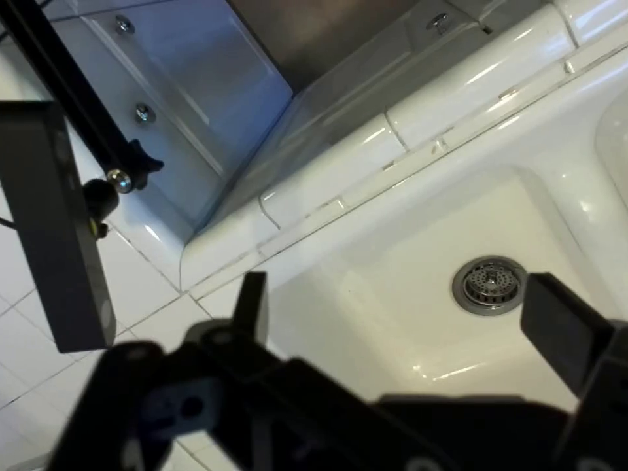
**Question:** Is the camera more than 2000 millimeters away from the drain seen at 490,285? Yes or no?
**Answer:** No

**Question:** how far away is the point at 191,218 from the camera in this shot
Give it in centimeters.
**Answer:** 57.6 centimeters

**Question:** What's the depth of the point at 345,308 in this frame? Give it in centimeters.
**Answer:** 78.9 centimeters

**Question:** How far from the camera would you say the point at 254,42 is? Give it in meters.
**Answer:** 1.014 meters

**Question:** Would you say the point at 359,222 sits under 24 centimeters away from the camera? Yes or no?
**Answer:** No

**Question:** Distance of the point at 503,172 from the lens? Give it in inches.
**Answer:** 25.7 inches

